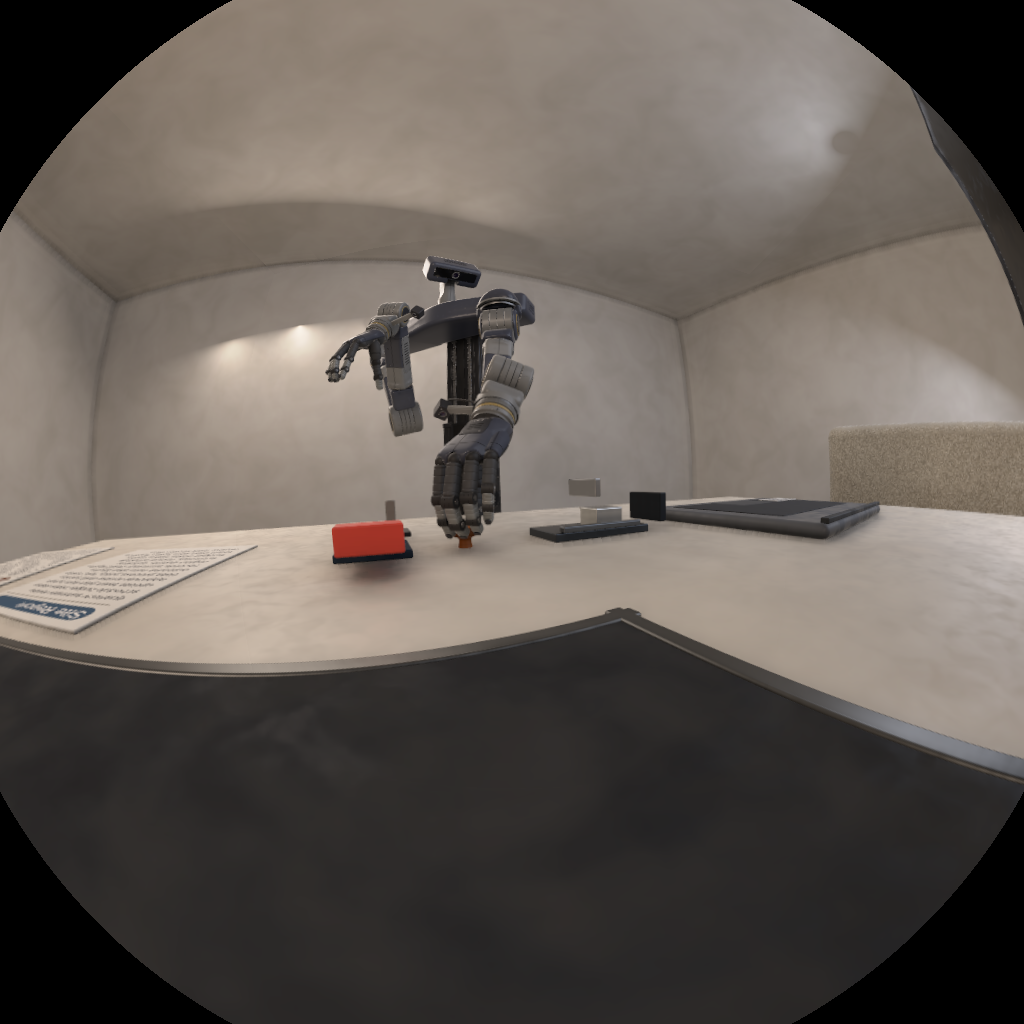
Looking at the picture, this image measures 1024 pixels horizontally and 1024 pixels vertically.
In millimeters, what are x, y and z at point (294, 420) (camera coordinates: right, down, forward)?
(-1490, -627, 2038)

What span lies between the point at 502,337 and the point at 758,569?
80.1cm

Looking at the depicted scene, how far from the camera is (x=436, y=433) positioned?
7.958ft

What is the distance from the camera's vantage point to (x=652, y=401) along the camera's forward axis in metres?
3.163

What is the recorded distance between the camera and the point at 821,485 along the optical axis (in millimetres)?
2060

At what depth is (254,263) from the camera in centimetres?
169.0

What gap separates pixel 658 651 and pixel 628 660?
0.051 ft

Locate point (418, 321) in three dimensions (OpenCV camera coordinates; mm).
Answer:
(-303, -617, 998)

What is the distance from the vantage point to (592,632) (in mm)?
159

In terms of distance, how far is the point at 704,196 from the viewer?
1.332 meters

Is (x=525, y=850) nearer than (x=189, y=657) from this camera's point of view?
Yes

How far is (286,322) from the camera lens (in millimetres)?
1927

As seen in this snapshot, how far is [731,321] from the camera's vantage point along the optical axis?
8.631 ft

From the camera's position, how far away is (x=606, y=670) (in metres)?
0.123

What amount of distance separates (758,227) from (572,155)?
1.444m

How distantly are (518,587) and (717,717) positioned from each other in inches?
7.25

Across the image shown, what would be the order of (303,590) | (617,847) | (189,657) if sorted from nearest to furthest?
1. (617,847)
2. (189,657)
3. (303,590)

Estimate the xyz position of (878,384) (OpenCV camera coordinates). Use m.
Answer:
(2.694, -0.937, 1.441)

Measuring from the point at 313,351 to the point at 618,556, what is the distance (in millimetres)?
2559

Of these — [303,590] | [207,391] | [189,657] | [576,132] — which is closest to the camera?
[189,657]

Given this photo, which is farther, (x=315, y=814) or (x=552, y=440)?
(x=552, y=440)

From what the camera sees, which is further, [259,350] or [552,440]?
[552,440]

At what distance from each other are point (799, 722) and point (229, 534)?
0.896m
